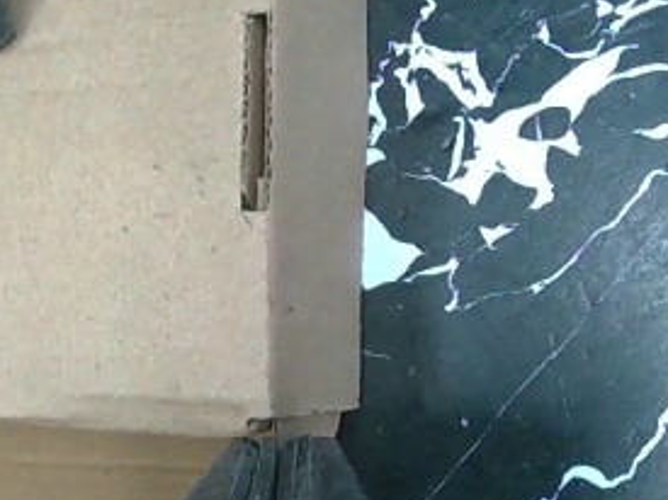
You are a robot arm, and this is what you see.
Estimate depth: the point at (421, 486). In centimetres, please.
18.2 cm.
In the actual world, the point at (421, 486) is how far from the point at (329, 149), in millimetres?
67 mm.
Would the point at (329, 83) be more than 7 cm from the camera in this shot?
Yes.
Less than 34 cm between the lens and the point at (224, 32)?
Yes.
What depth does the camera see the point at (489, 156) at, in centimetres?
18.7 cm.
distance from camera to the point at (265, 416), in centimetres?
13.7 cm.
